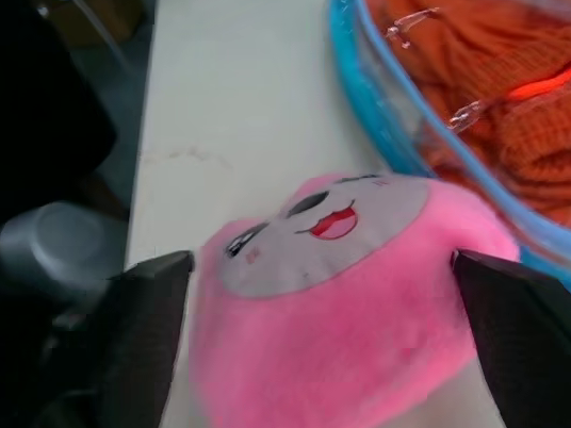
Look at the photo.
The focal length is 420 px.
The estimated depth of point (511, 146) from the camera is 0.149 m.
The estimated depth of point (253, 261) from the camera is 0.111 m.
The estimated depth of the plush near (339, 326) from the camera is 0.094 m.
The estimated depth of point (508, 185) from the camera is 0.145 m.
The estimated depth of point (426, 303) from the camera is 0.092 m.
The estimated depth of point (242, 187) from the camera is 0.206 m.
